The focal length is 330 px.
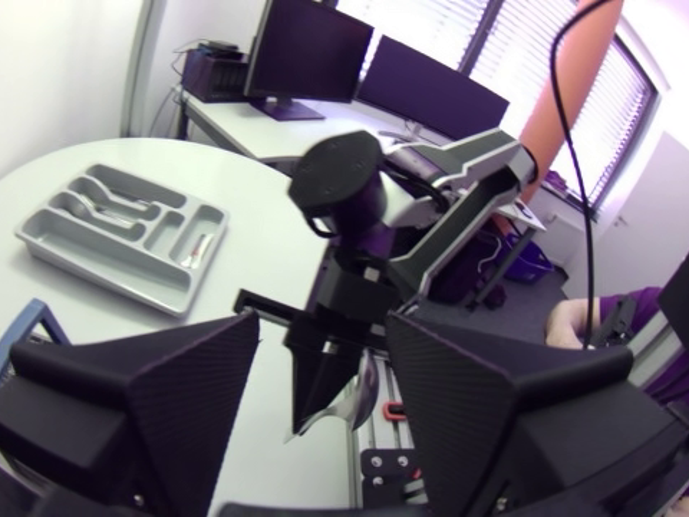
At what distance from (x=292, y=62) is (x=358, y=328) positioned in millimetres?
1244

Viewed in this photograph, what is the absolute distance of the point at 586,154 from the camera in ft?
8.197

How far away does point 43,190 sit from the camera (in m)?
0.482

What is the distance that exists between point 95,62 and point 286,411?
1.137 meters

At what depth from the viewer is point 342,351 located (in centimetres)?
24.8

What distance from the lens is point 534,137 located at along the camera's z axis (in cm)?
183.1

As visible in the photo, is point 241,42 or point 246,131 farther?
point 241,42

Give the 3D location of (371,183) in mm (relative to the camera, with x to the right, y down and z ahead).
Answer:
(17, -48, 206)

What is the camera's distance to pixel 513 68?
2080mm

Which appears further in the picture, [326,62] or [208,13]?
[208,13]

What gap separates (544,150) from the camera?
1.828 m

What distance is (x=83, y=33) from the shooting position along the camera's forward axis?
54.1cm

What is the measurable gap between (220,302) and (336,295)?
0.375 m

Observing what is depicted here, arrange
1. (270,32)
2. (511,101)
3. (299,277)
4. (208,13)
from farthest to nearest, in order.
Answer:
1. (511,101)
2. (208,13)
3. (270,32)
4. (299,277)

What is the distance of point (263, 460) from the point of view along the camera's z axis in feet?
1.149

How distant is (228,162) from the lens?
859 mm

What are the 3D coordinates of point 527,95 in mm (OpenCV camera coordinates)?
(1604, -1348, 2216)

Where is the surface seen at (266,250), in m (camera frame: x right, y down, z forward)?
(-0.160, -0.015, 0.653)

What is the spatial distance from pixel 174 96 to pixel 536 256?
305.0 cm

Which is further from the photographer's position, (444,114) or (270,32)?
(444,114)

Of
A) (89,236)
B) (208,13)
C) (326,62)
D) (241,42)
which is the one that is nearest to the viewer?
(89,236)

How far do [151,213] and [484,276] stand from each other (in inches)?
81.79

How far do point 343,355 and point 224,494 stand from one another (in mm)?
256
